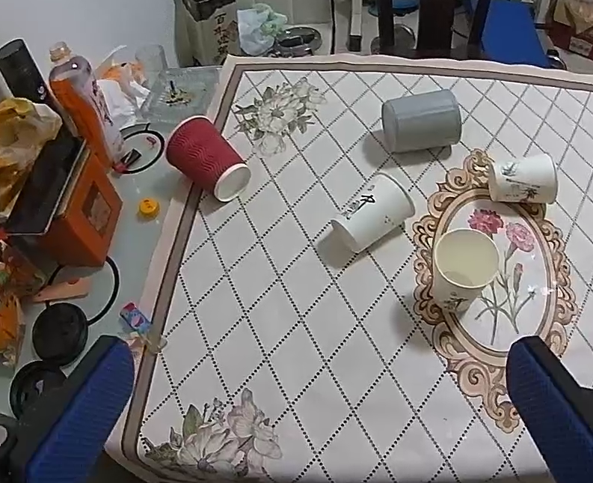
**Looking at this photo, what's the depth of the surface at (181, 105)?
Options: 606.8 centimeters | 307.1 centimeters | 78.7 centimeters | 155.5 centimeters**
78.7 centimeters

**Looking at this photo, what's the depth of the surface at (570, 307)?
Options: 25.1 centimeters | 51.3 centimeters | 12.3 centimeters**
51.3 centimeters

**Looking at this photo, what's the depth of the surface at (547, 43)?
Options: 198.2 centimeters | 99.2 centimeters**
198.2 centimeters

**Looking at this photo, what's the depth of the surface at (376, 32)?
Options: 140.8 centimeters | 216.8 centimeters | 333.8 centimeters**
216.8 centimeters

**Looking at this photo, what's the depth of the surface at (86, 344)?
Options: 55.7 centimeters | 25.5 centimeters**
55.7 centimeters

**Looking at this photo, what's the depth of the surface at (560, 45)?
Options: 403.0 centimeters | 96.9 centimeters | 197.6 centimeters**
197.6 centimeters

